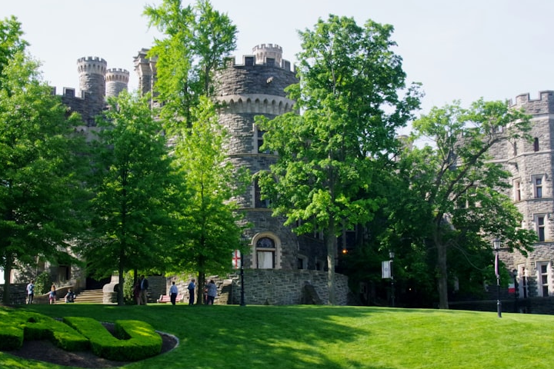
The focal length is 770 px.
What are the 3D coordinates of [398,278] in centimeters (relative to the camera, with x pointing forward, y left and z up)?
(5418, -859, -664)

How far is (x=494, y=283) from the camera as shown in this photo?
54530 millimetres

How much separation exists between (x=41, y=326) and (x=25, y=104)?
9.77m

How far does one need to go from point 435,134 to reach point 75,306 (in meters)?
24.2

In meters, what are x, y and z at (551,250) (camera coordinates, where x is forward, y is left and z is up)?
(57.04, -20.25, -4.92)

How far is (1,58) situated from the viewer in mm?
36679

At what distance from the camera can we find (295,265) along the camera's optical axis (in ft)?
160

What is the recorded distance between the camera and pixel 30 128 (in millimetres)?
32159

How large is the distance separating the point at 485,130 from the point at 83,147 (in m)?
24.5

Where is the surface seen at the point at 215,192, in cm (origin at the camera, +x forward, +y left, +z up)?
(4180, 333, -44)

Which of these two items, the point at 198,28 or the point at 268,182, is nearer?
the point at 268,182

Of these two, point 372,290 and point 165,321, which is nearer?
point 165,321

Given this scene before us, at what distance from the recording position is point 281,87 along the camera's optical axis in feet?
164

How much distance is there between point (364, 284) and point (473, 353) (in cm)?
2691

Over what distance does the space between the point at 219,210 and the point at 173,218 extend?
313 centimetres

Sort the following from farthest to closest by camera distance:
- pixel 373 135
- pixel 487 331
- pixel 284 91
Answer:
pixel 284 91 → pixel 373 135 → pixel 487 331

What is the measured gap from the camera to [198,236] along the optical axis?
38.3 metres

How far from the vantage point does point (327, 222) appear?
41.7m

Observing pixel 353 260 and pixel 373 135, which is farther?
pixel 353 260

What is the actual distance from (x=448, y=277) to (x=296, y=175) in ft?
58.6

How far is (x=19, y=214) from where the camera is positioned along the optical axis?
31.6 m

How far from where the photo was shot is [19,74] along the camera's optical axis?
33209mm

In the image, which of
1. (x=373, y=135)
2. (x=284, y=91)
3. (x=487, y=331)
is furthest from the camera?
(x=284, y=91)
